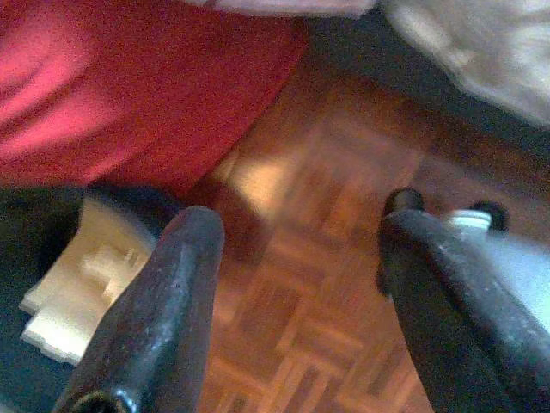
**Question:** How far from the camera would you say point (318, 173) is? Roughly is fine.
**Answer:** Approximately 64 cm.

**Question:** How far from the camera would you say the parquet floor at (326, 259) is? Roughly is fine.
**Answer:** Approximately 66 cm.

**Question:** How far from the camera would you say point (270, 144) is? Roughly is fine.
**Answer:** Approximately 65 cm.

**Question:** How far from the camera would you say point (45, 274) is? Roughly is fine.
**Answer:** Approximately 55 cm.

